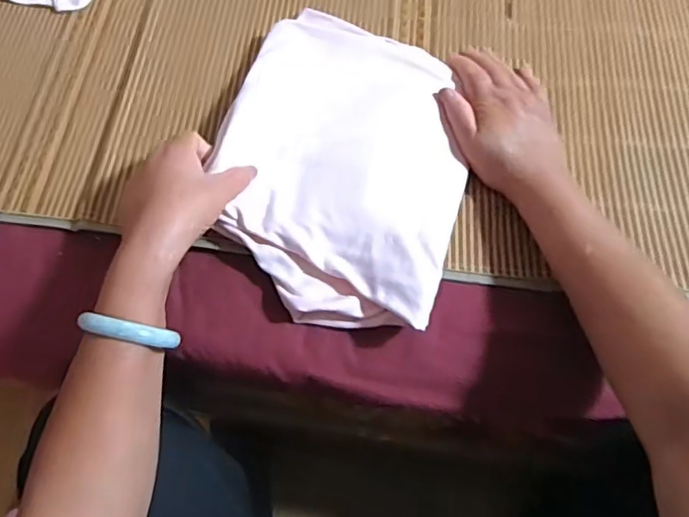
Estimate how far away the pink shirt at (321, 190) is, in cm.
51.9
